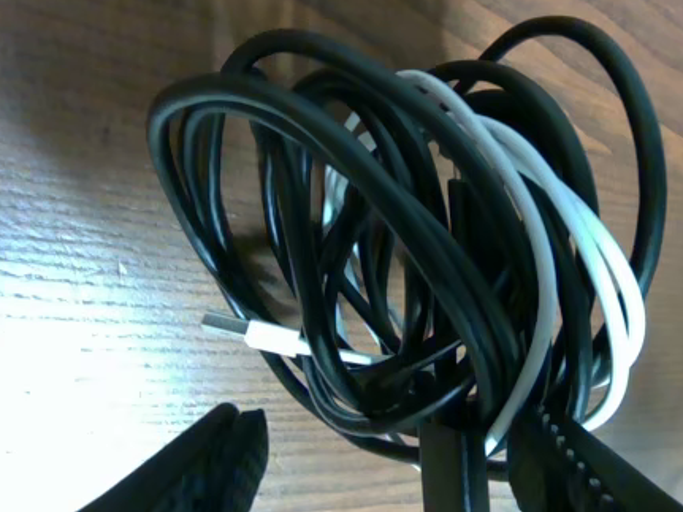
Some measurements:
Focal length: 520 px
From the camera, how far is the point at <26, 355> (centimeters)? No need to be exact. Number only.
15

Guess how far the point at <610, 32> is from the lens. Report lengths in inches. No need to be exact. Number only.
8

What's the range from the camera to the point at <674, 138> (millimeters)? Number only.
237

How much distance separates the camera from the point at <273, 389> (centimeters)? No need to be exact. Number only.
18

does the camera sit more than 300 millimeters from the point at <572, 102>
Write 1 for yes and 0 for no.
0

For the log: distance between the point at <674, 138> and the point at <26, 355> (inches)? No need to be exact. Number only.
11

